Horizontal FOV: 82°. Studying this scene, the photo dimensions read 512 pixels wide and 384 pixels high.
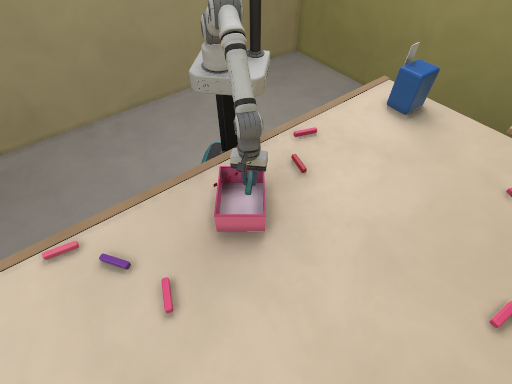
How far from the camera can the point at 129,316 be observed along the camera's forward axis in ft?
2.617

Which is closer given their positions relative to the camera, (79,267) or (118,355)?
(118,355)

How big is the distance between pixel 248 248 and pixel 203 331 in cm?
27.3

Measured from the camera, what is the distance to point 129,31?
7.856ft

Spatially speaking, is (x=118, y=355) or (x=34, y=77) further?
(x=34, y=77)

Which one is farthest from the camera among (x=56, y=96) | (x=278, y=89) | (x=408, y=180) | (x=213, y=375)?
(x=278, y=89)

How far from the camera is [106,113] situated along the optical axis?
2687 millimetres

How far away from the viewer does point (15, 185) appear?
215.7cm

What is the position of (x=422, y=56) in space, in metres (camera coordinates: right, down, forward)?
(1.421, -1.157, 2.508)

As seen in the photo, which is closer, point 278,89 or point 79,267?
point 79,267

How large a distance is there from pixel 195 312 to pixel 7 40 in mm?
2339

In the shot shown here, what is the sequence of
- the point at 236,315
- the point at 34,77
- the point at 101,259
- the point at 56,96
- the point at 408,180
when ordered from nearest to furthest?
the point at 236,315 < the point at 101,259 < the point at 408,180 < the point at 34,77 < the point at 56,96

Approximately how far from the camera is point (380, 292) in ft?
2.768

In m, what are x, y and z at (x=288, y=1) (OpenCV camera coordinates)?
(0.349, -2.045, 3.154)

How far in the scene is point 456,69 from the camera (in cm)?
234.9

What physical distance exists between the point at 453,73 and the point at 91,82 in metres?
2.974

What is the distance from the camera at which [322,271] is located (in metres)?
0.885

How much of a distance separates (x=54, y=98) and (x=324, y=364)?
269.0 cm

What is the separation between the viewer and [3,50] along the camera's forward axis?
199.6 centimetres

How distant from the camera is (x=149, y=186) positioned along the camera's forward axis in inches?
84.84

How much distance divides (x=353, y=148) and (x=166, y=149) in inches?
65.01

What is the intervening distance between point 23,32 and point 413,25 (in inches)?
116.15

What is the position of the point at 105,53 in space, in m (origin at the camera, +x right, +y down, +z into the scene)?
(-1.222, -1.124, 2.385)
